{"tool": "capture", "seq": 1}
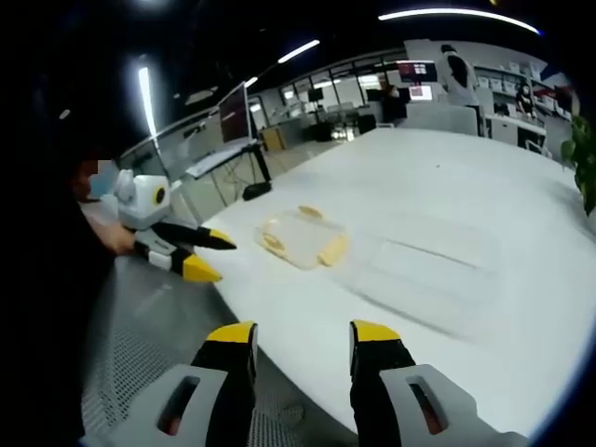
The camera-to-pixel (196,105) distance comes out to 162.0 in.
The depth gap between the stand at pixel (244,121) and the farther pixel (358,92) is 143.4 in.
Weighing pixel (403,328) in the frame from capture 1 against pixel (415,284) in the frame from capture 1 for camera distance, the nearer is pixel (403,328) in the frame from capture 1.
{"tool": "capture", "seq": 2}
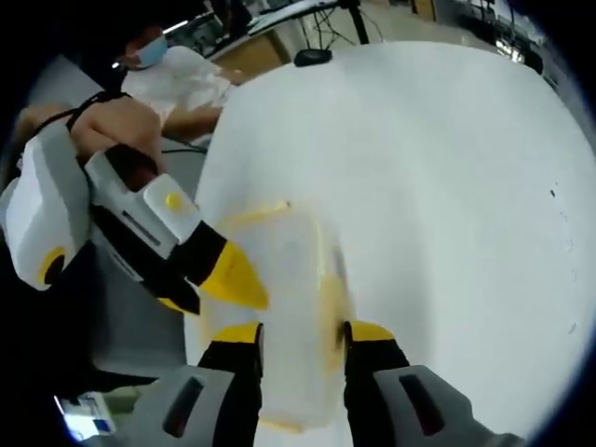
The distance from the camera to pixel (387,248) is 7.0 in.
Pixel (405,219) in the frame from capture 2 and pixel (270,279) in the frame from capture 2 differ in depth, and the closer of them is pixel (405,219) in the frame from capture 2.
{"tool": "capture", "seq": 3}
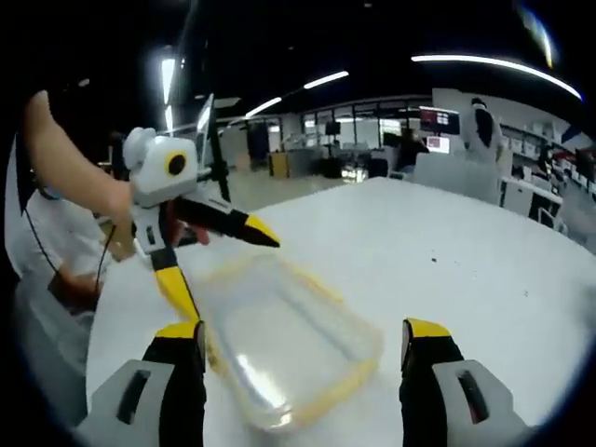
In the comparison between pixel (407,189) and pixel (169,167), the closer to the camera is pixel (169,167).
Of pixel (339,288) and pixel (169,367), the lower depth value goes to pixel (169,367).
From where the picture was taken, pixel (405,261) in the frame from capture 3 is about 11.9 in away.
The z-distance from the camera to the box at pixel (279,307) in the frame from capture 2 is 7.9 in.
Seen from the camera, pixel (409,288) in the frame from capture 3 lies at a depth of 9.6 in.
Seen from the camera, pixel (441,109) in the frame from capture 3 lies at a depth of 75.5 in.
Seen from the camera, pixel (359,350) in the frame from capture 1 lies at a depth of 3.0 in.
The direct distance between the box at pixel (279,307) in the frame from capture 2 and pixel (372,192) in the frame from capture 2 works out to 6.3 in.
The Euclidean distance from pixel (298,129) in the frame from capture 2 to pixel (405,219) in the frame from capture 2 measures 8.0 in.
